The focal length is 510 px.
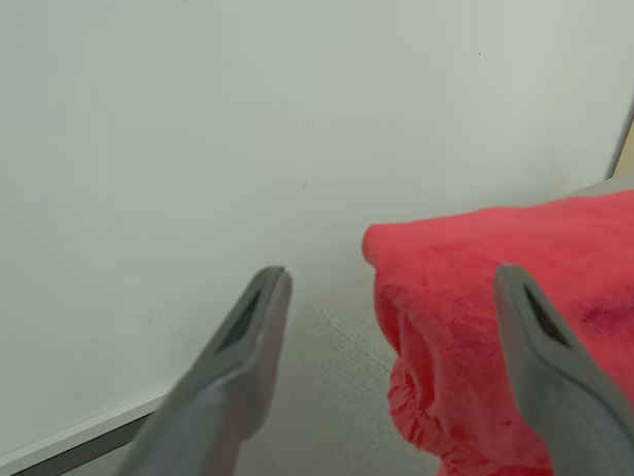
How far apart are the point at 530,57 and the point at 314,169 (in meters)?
0.597

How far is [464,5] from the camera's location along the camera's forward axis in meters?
0.845

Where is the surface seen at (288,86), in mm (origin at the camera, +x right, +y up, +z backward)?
(-38, 206, -695)

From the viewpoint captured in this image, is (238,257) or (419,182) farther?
(419,182)

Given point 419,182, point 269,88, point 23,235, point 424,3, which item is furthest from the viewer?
point 419,182

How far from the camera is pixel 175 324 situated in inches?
28.82

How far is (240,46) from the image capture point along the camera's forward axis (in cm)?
62.9

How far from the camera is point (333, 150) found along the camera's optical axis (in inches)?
31.17

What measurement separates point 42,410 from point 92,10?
471mm

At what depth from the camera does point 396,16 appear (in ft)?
2.499

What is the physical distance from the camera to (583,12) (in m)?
1.108

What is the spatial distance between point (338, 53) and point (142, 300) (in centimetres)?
43.2

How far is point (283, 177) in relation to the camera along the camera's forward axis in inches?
29.56

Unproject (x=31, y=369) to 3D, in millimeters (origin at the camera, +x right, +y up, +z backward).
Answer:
(-331, -154, -624)

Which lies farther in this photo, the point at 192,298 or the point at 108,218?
the point at 192,298

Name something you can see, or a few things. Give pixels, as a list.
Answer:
- garment (607, 261)

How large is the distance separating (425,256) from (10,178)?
1.702 ft

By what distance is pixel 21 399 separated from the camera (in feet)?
2.071
